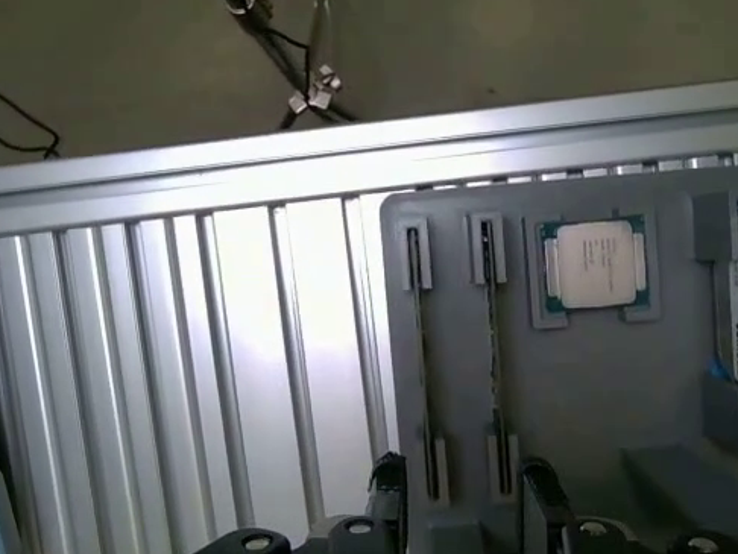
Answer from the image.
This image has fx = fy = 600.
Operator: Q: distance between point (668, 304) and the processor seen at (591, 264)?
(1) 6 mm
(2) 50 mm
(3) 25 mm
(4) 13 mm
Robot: (2) 50 mm
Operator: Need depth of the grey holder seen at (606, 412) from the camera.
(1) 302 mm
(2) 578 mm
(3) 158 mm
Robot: (1) 302 mm
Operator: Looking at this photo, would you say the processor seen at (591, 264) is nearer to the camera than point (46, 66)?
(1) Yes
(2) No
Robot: (1) Yes
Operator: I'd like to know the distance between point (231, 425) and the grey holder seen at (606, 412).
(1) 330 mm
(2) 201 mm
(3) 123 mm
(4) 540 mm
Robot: (2) 201 mm
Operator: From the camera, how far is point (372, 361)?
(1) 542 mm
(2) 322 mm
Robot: (2) 322 mm
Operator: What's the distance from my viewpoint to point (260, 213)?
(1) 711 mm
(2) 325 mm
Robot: (2) 325 mm
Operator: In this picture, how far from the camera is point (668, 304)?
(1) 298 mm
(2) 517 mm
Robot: (1) 298 mm
